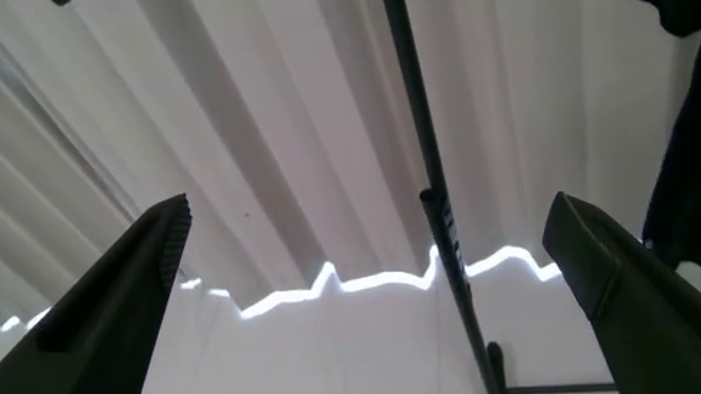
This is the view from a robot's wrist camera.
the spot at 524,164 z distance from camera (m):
1.100
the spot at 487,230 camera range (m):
1.285
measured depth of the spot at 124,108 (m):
1.074
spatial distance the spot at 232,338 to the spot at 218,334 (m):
0.061
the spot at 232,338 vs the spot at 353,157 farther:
spot at 232,338
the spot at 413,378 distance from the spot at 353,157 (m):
0.584
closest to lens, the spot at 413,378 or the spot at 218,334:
spot at 413,378
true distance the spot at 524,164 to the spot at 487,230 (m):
0.251
